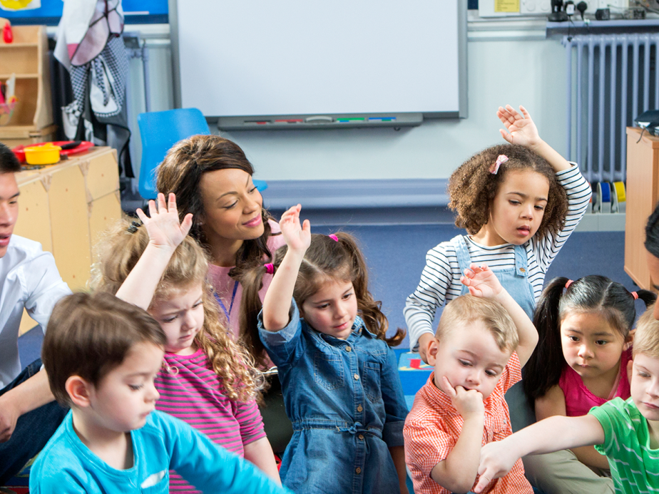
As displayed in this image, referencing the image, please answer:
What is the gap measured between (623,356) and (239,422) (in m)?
0.86

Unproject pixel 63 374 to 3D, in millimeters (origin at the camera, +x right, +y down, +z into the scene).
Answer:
(-370, 179, 1295)

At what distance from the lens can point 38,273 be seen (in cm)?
226

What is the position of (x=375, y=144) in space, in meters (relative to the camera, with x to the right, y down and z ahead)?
(0.29, -0.63, 5.73)

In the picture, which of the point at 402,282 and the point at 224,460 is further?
the point at 402,282

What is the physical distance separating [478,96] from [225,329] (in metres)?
4.06

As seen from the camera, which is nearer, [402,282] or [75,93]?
[402,282]

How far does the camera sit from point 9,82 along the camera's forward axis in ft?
17.1

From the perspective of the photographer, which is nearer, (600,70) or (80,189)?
(80,189)

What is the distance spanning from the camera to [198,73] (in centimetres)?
560

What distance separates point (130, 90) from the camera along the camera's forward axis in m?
5.68

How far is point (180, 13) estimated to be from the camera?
5.56 metres

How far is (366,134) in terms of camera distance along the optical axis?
572cm

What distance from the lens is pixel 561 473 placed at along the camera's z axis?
6.40 ft

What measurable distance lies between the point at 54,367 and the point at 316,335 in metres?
0.71

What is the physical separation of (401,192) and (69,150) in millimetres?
2203

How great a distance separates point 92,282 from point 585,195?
1244 millimetres

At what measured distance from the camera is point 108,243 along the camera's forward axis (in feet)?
6.29

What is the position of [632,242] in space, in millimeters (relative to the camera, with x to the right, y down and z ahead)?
(1346, -20, 4028)

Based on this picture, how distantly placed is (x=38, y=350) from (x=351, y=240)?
6.15 ft

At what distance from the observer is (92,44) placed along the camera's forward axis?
5.12 meters

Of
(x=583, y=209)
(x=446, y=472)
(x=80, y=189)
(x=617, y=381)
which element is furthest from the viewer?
(x=80, y=189)

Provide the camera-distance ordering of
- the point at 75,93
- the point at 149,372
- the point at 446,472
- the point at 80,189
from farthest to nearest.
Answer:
the point at 75,93, the point at 80,189, the point at 446,472, the point at 149,372
